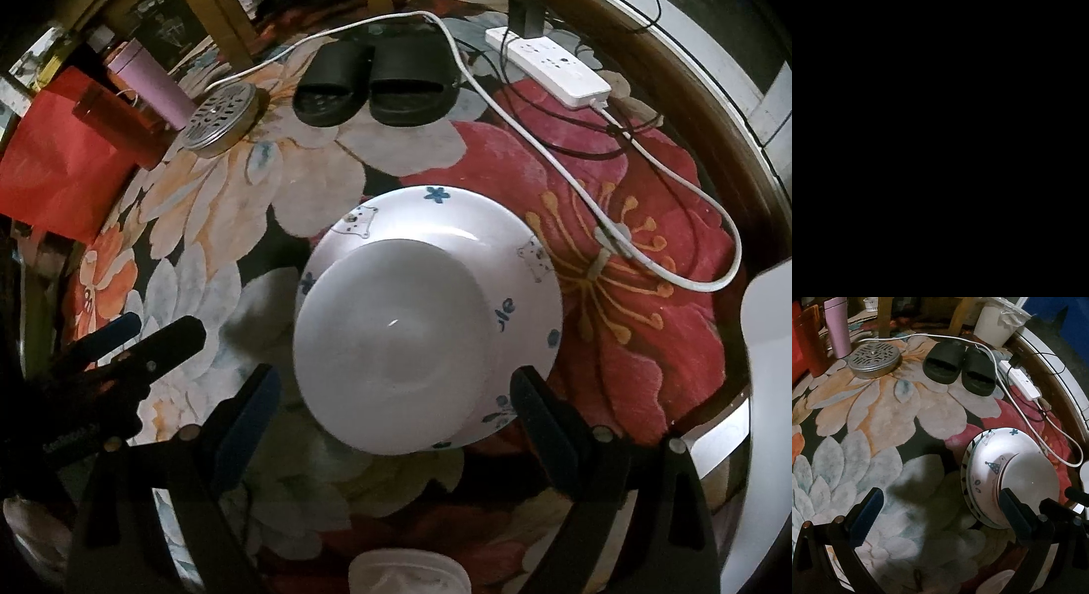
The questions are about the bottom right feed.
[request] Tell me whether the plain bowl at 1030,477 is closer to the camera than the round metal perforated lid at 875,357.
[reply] yes
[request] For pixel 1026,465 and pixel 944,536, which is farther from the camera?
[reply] pixel 944,536
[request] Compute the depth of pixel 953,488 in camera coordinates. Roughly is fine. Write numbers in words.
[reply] two hundred forty-one millimetres
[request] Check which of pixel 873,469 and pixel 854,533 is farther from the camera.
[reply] pixel 873,469
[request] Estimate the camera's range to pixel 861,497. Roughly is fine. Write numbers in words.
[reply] one hundred ninety-nine millimetres
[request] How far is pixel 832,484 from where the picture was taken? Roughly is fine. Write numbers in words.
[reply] one hundred ninety-one millimetres
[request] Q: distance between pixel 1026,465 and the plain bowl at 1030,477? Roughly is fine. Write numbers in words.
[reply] twenty millimetres
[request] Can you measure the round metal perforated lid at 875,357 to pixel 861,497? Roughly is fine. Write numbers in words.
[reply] three hundred ten millimetres
